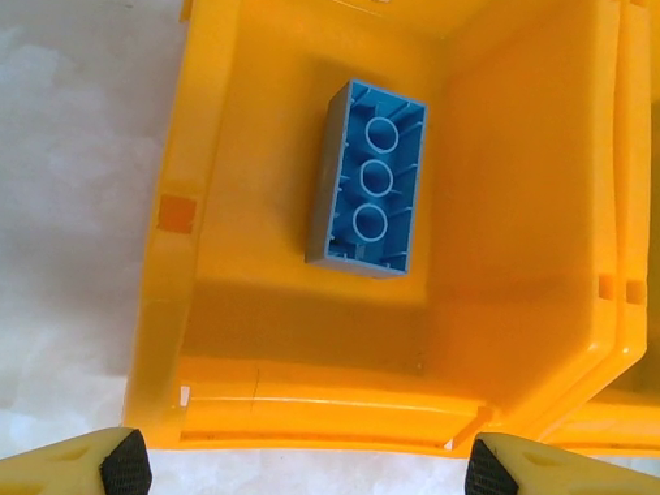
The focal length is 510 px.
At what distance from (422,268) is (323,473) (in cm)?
8.7

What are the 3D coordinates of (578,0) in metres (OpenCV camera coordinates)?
(0.075, -0.074, 0.160)

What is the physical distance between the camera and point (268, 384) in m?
0.14

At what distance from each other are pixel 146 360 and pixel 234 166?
91 mm

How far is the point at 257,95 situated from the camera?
19.1 cm

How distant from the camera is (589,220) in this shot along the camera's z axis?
0.477 ft

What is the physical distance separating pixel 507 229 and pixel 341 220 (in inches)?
2.18

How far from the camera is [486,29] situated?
0.20 m

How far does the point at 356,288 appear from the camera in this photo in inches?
7.73

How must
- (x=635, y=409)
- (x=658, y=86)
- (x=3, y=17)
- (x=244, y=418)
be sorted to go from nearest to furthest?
(x=244, y=418), (x=3, y=17), (x=635, y=409), (x=658, y=86)

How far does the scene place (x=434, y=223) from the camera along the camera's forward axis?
214 millimetres

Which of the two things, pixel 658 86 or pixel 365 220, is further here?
pixel 658 86

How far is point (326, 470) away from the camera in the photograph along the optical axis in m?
0.18

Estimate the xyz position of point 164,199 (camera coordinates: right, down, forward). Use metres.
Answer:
(-0.033, -0.010, 0.102)

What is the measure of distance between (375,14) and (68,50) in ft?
0.39

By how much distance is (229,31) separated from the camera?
112 mm

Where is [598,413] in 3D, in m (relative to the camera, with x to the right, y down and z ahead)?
(0.093, 0.058, 0.180)

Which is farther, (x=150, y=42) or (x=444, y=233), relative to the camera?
(x=444, y=233)

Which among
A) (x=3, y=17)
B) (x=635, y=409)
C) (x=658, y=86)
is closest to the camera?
(x=3, y=17)

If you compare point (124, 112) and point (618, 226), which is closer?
point (618, 226)

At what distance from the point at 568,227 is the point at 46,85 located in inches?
6.67

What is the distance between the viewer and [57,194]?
162 mm

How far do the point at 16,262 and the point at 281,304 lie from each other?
8.8 cm
